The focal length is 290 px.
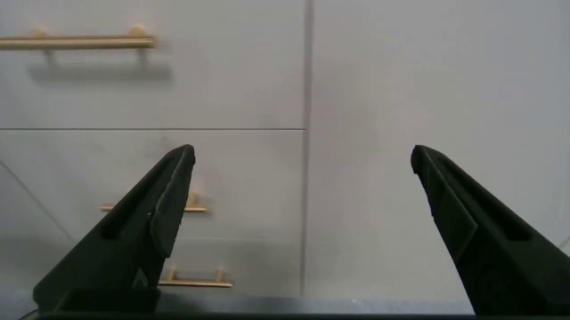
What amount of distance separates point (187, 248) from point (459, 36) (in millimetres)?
504

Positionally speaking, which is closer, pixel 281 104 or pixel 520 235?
pixel 520 235

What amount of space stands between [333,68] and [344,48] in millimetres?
21

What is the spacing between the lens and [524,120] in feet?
1.086

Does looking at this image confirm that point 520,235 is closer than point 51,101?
Yes

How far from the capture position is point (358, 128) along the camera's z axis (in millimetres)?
340

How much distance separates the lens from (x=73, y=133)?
0.347 m

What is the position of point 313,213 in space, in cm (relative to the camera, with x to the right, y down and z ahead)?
(4.7, 8.4, 45.3)

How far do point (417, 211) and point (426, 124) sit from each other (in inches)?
6.65

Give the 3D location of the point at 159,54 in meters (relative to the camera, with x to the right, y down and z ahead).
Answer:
(-0.120, -0.102, 0.281)

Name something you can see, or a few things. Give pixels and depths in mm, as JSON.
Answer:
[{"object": "drawer fronts", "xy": [152, 89], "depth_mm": 307}]

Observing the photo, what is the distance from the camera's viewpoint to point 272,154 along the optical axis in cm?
36.9

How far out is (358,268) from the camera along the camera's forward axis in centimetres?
58.0

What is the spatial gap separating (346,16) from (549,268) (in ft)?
0.794

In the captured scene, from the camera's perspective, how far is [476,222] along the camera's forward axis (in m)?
0.084

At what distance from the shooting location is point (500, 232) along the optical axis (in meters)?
0.078

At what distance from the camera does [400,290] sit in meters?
0.662

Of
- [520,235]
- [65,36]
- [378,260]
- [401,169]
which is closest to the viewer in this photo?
[520,235]
